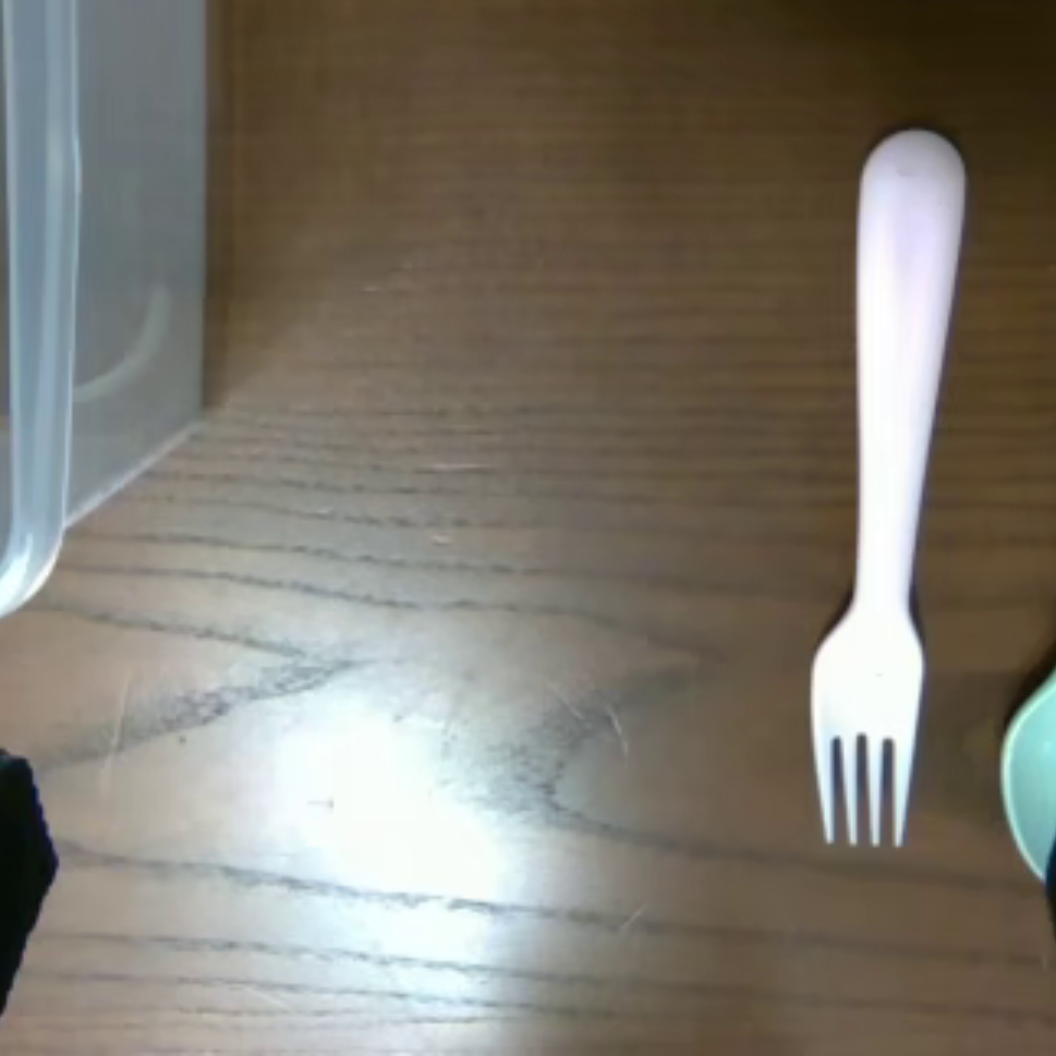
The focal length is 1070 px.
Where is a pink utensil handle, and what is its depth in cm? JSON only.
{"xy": [910, 233], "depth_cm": 22.5}
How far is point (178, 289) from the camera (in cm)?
23.8
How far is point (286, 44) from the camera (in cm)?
22.8
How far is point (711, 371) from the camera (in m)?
0.239
